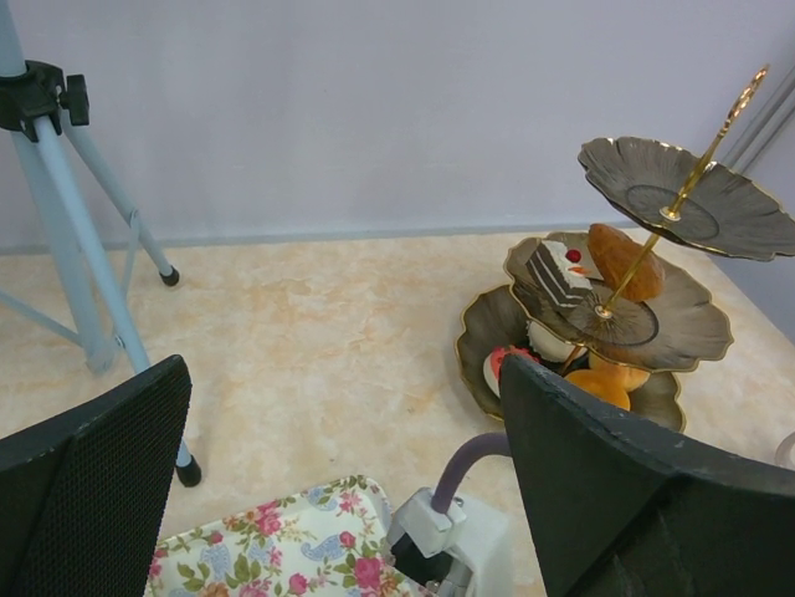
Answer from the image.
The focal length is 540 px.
Give the depth of the floral tray at (x=297, y=547) relative to the camera. -> The camera is separated from the floral tray at (x=297, y=547) by 0.440 metres.
Which way is the cake slice at (x=557, y=273), left or right of the gripper jaws? -> Horizontally, the cake slice at (x=557, y=273) is offset from the gripper to the right.
Depth to the cake slice at (x=557, y=273), please. -> The depth of the cake slice at (x=557, y=273) is 0.496 metres.
